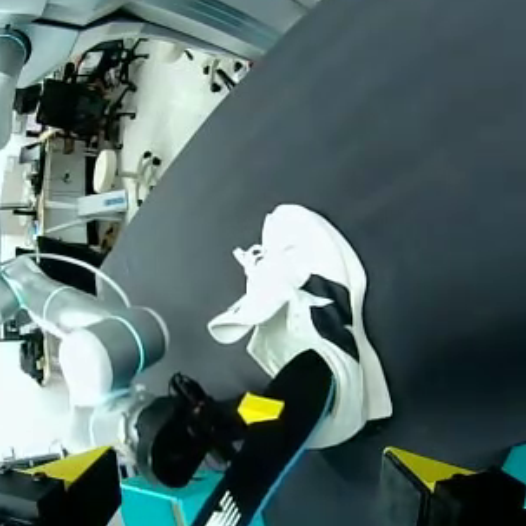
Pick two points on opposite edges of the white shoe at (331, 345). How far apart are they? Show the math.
True span ≈ 25.2 cm
Edges: (245, 250), (392, 412)
Apparent span = √((392 - 245)² + (412 - 250)²) = 219 px
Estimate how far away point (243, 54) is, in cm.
81.1
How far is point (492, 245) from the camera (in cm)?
28.8
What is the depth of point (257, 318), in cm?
33.8
